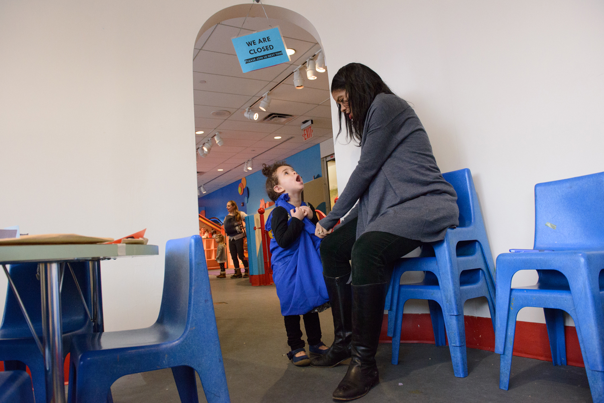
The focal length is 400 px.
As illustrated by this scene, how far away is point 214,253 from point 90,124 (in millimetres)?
8151

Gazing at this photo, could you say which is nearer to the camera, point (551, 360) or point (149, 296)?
point (551, 360)

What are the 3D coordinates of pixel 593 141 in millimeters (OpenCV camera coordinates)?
(1060, -217, 1449)

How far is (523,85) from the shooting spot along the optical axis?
1.65 meters

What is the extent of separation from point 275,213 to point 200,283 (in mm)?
971

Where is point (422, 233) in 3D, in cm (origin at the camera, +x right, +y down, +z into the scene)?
(43, 11, 142)

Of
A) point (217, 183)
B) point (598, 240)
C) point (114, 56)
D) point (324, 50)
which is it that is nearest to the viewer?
point (598, 240)

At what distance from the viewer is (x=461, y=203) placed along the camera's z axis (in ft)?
5.71

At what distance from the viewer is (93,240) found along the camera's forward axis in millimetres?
741

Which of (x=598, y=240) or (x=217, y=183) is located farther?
(x=217, y=183)

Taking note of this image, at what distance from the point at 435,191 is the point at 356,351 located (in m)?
0.65

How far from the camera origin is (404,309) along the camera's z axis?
205 centimetres

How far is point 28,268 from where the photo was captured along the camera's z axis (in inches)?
50.2

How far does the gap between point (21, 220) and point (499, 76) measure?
2.14 metres

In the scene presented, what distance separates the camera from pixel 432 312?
1922 millimetres

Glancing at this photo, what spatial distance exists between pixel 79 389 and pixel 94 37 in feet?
5.65

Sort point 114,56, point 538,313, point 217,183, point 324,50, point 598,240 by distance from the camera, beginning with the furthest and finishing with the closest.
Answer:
point 217,183
point 324,50
point 114,56
point 538,313
point 598,240

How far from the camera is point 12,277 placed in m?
1.26

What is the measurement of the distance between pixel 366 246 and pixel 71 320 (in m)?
1.01

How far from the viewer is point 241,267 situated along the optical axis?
9805 millimetres

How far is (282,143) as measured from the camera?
7.88 m

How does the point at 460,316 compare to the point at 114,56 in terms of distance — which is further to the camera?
the point at 114,56

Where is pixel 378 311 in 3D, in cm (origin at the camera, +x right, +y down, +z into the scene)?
(26, 38, 137)
